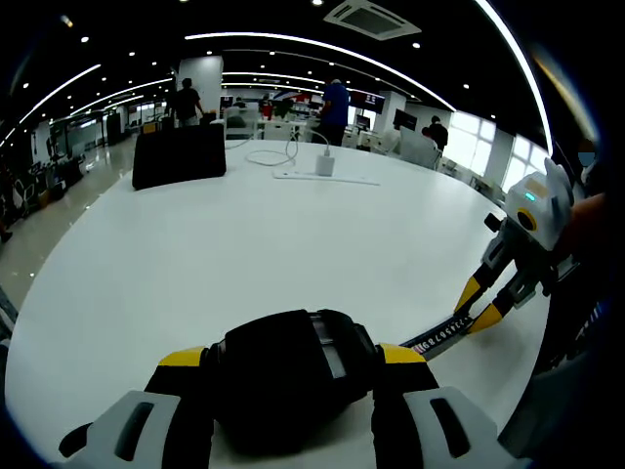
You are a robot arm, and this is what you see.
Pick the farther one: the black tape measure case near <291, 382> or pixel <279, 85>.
pixel <279, 85>
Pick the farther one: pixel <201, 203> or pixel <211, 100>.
pixel <211, 100>
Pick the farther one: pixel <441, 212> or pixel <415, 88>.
pixel <415, 88>
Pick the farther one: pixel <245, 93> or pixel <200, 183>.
pixel <245, 93>
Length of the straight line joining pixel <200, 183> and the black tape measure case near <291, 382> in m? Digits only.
0.43
